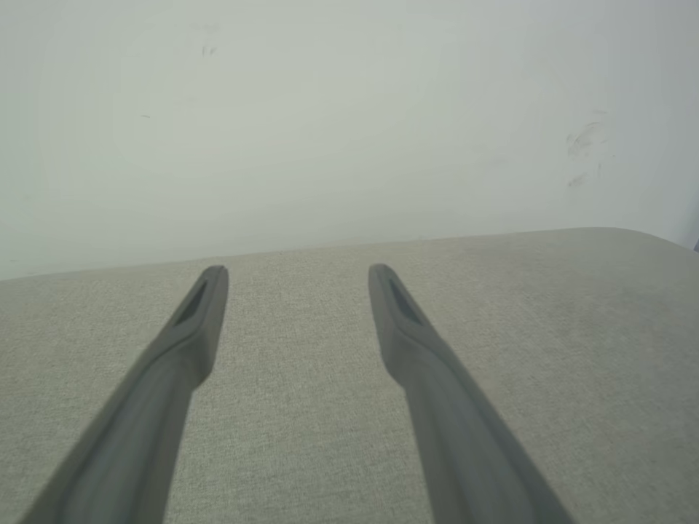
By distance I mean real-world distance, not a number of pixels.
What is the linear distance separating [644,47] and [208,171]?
0.874 m

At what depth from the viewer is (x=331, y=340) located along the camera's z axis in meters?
0.313

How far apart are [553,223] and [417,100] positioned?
45.7 centimetres

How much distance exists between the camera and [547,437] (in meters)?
0.252

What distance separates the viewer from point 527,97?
693 millimetres

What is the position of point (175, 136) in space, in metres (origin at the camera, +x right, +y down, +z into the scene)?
(-0.283, -0.205, 0.543)

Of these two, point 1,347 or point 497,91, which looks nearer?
point 1,347

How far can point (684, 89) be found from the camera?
790 millimetres

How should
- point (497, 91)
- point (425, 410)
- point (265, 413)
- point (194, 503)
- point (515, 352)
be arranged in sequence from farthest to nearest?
point (497, 91) > point (515, 352) > point (265, 413) > point (194, 503) > point (425, 410)

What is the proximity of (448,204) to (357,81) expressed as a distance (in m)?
0.310

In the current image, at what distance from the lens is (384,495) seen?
21.0 cm

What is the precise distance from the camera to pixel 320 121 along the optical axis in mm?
601

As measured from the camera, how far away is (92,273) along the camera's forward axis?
1.387 feet

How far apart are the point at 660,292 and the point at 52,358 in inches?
24.57

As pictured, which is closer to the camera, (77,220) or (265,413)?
(265,413)

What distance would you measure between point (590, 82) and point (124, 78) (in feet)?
2.757

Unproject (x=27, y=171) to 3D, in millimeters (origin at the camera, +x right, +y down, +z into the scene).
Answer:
(-513, -145, 499)

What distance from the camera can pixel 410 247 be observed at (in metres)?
0.513

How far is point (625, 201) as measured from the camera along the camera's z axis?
89.4 centimetres

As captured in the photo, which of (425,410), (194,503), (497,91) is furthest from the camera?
(497,91)

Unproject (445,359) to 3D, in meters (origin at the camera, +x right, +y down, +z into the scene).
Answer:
(0.019, 0.019, 0.074)

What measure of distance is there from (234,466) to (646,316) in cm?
41.3

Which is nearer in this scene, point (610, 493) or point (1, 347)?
point (610, 493)
